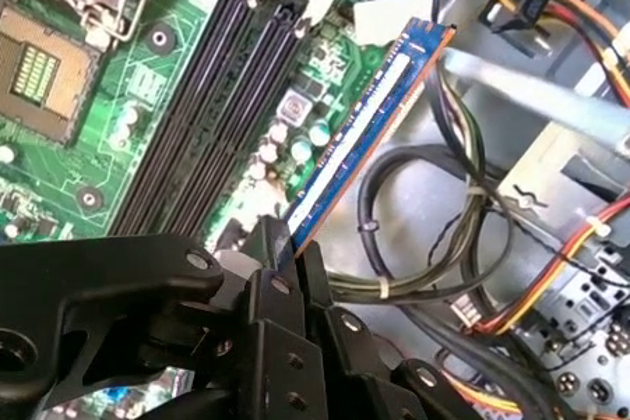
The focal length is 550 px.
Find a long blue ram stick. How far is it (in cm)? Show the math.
Location: (396, 85)
Edges: (293, 244), (435, 23)
Span in the image = √((435 - 293)² + (244 - 23)²) = 263 px
Real span ≈ 6.7 cm
Depth = focal length · real span / span in the image = 550 · 6.7 / 263 = 14.0 cm
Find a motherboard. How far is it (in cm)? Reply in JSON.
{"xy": [7, 99], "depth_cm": 22.3}
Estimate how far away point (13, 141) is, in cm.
23.4
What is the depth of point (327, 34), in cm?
21.4
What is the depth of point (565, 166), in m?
0.196
